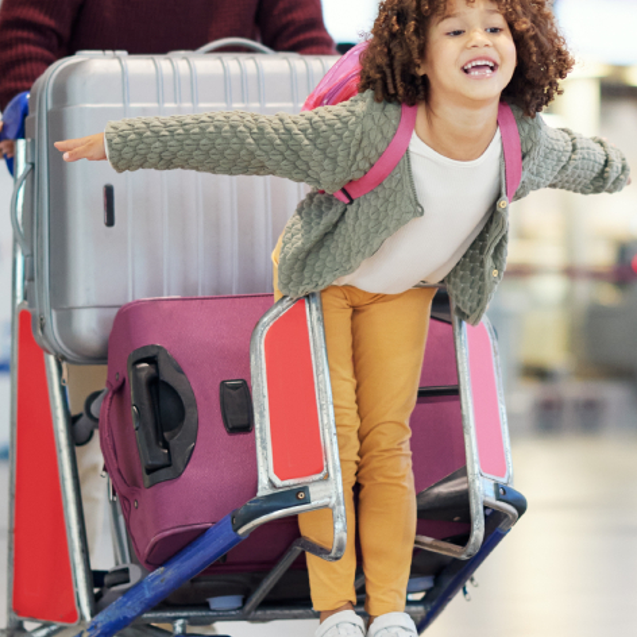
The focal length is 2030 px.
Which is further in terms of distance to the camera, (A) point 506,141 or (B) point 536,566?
(B) point 536,566

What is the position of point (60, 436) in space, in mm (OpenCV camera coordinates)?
(-452, 206, 3548)

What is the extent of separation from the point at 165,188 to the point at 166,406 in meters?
0.44

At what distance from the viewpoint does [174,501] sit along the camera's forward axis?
10.3 ft

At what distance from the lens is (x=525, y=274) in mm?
19049

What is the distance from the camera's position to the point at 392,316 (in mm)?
3217

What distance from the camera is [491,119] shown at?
3137mm

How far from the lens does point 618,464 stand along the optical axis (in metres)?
12.4

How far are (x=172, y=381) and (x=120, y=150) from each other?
38cm

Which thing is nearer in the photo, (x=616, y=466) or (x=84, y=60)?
(x=84, y=60)

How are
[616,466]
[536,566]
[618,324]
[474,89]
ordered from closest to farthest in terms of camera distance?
[474,89] < [536,566] < [616,466] < [618,324]

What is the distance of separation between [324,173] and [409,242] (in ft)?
0.58

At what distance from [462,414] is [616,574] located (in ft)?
11.2

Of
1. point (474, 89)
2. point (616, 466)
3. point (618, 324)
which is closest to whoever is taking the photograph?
point (474, 89)

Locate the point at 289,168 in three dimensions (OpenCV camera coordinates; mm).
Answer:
(-44, -227, 3061)

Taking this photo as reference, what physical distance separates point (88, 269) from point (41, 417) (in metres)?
0.41

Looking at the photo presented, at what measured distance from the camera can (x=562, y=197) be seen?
2079 centimetres

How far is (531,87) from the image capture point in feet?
10.4

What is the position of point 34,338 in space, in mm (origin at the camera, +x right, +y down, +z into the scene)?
(-499, 35, 3558)

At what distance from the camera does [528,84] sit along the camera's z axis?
3.17 m

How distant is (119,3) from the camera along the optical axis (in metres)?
3.95

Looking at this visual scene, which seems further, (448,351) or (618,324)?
(618,324)

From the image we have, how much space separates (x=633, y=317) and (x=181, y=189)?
14377 mm
